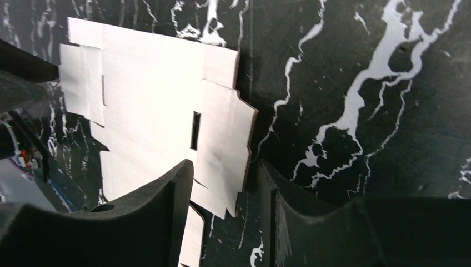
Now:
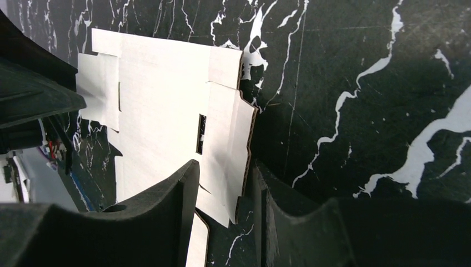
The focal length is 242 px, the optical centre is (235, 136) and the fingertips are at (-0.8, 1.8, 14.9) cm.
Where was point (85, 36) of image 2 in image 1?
[50, 37]
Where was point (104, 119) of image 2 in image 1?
[88, 112]
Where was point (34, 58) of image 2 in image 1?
[2, 58]
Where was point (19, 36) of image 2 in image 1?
out of view
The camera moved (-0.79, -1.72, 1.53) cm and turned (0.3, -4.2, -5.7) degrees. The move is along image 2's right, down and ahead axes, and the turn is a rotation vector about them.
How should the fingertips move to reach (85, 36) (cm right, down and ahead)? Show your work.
Match in image 1: (50, 37)
Lens distortion: small
Corrected for the turn = (50, 37) rotated by (-0.3, 4.2, 5.7) degrees = (87, 27)
Disparity in y = 27 - 36 = -9 px, too small to triangulate
Depth ~ 28.1 cm
Right of the camera ~ -17.8 cm
Down from the camera ~ -11.7 cm
From the fingertips = (right, down, depth) - fingertips = (-17.8, -11.7, 28.1) - (-0.8, 1.8, 14.9) = (-17.0, -13.5, 13.2) cm
Would closing now pinch that exact spot? no
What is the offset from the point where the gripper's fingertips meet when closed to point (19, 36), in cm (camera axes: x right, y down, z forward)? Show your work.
Match in image 1: out of view, so can't triangulate
Depth ~ 23.9 cm
Right of the camera ~ -21.7 cm
Down from the camera ~ -10.0 cm
From the fingertips = (right, down, depth) - fingertips = (-21.7, -10.0, 23.9) - (-0.8, 1.8, 14.9) = (-20.9, -11.8, 9.0) cm
Would closing now pinch that exact spot? no
